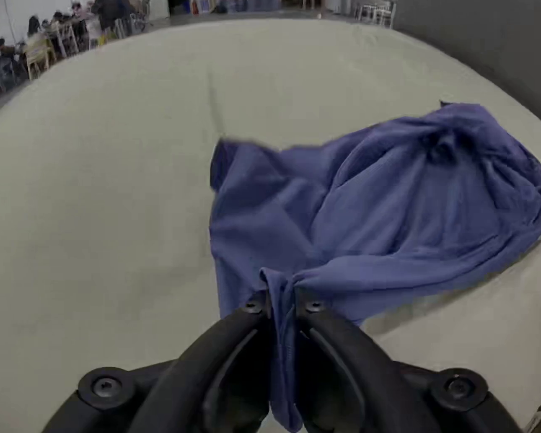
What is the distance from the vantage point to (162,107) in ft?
1.082

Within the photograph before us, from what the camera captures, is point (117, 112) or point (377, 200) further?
point (117, 112)

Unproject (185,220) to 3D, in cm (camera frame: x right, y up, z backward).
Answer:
(-7.7, -0.5, -20.6)

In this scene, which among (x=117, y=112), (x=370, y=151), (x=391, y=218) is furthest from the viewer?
(x=117, y=112)

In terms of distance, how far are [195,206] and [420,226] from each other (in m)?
0.205

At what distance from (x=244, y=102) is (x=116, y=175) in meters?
0.212

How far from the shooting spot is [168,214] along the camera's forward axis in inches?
8.24

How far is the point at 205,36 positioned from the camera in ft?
2.110

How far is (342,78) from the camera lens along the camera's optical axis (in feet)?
1.319

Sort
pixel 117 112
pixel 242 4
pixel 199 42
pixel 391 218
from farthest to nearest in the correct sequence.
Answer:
1. pixel 242 4
2. pixel 199 42
3. pixel 117 112
4. pixel 391 218

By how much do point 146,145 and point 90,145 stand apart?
0.107m

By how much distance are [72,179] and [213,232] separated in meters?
0.224

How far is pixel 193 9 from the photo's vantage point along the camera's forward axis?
4.291 meters

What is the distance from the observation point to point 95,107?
0.348 metres

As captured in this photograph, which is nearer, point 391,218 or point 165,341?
point 165,341

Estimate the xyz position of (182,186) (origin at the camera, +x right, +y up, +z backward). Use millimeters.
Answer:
(-89, 29, -230)

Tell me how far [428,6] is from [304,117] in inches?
46.62

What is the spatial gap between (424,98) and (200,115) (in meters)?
0.428

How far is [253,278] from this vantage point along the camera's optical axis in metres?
0.165

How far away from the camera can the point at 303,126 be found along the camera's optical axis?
29.2 cm

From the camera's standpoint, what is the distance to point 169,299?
0.164 meters

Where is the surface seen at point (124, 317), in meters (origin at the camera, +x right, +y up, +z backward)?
(-0.111, -0.080, -0.153)

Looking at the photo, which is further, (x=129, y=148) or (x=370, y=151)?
(x=129, y=148)
